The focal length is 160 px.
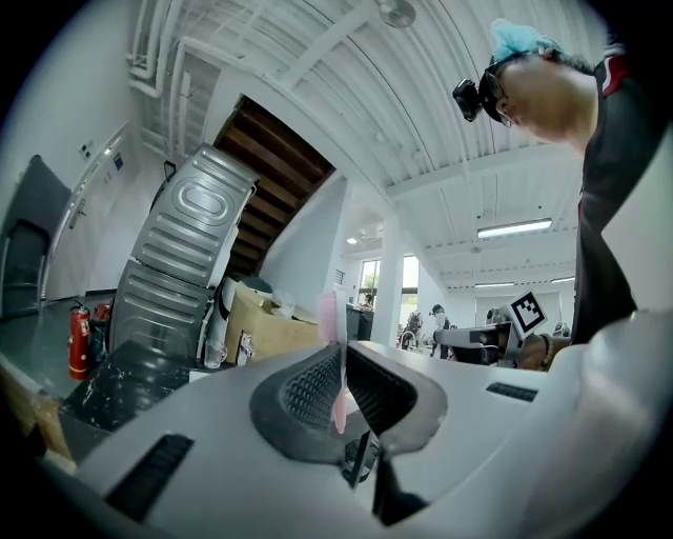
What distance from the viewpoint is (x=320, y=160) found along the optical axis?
5.431 ft

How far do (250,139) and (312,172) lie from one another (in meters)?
0.77

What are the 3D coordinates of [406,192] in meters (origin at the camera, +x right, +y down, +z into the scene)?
(0.849, -0.929, 1.767)

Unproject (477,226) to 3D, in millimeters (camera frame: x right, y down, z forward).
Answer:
(2178, -628, 1956)

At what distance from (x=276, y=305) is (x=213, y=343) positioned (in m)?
0.67

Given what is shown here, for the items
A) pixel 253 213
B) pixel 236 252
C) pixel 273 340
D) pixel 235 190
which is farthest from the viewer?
pixel 236 252

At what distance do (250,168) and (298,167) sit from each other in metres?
0.54

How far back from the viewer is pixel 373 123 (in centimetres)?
121.8

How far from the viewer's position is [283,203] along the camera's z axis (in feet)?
6.25

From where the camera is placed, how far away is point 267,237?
7.208 feet

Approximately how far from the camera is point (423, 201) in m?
2.04

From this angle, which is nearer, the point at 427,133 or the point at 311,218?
the point at 427,133

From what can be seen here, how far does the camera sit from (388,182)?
1.90 metres

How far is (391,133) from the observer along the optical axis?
127.1 centimetres

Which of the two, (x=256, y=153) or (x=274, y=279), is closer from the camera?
(x=256, y=153)

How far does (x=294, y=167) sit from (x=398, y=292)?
1913 mm

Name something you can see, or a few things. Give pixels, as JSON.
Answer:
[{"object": "thin pink toothbrush", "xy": [328, 317]}]

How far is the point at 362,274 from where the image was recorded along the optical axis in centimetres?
417.9
